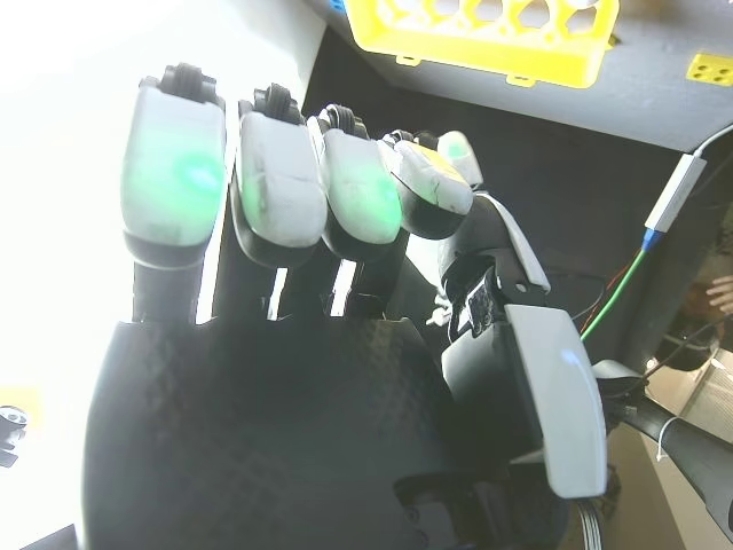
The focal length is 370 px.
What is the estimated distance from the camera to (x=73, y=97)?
0.319 m

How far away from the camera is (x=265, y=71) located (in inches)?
19.32

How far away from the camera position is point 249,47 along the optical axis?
18.19 inches

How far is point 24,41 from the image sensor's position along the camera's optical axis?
10.95 inches

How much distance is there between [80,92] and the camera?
1.057 ft

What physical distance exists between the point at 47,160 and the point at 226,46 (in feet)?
0.822

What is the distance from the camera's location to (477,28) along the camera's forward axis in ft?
1.128

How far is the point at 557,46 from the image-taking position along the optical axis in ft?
1.062

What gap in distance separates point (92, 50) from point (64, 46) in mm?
23

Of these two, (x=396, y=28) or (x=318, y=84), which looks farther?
(x=318, y=84)

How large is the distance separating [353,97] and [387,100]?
0.097 metres

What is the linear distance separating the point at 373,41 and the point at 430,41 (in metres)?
0.061

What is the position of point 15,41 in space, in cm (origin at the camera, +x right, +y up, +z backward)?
(-29.0, 20.8, -27.3)

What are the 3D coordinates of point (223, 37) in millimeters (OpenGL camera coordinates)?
(-176, 315, -430)

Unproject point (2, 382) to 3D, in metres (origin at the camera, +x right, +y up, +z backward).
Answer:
(-0.338, -0.080, -0.316)

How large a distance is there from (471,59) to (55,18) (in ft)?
1.244

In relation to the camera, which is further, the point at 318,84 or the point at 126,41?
the point at 318,84

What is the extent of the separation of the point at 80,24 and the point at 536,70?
0.423 m

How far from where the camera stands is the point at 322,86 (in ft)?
1.939

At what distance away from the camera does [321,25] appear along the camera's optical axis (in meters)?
0.554
